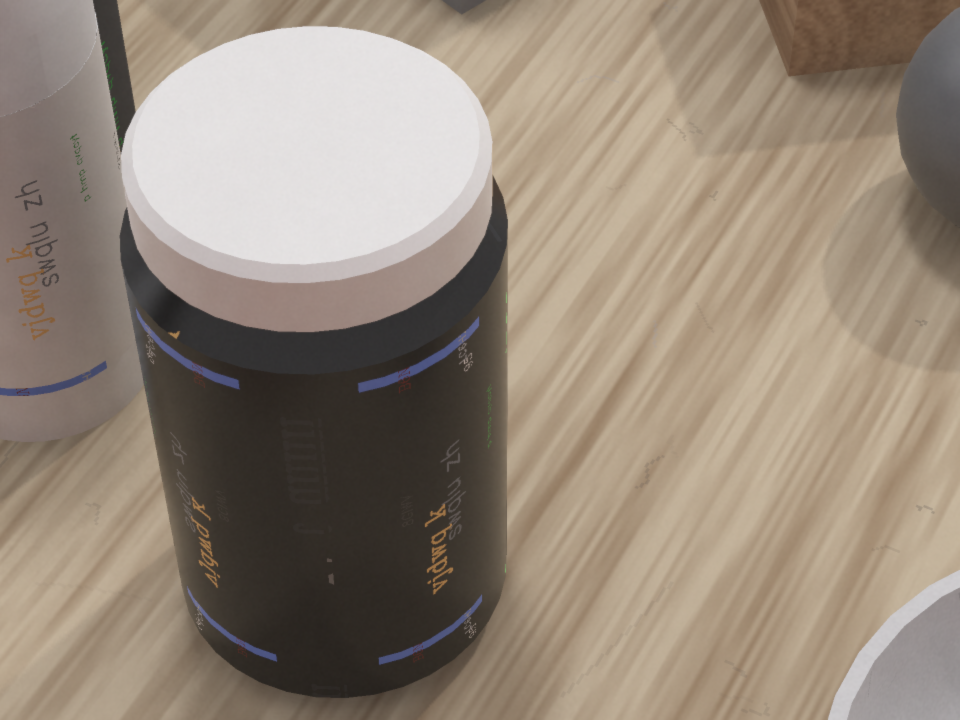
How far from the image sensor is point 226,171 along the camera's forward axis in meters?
0.34

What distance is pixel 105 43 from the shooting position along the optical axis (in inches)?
19.12

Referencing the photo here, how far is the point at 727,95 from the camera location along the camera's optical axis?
1.740 ft

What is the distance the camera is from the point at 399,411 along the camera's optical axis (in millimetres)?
353

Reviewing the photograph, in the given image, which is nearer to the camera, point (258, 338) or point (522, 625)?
point (258, 338)

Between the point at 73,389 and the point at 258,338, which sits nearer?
the point at 258,338

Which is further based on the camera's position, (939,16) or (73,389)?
(939,16)

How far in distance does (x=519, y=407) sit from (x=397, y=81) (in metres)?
0.12

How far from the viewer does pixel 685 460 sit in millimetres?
456

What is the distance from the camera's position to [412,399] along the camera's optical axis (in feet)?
1.16

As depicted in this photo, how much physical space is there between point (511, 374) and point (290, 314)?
14.2cm

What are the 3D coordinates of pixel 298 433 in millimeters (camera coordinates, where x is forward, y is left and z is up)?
(352, 29, -12)

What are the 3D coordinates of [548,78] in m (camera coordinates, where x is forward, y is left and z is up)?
(0.535, -0.017, 0.069)

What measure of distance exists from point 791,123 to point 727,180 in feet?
0.08

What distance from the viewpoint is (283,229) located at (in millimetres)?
334

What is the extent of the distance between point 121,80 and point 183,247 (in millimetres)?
177

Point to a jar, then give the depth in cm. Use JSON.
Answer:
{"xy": [324, 353], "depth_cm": 34.1}

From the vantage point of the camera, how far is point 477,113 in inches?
13.84
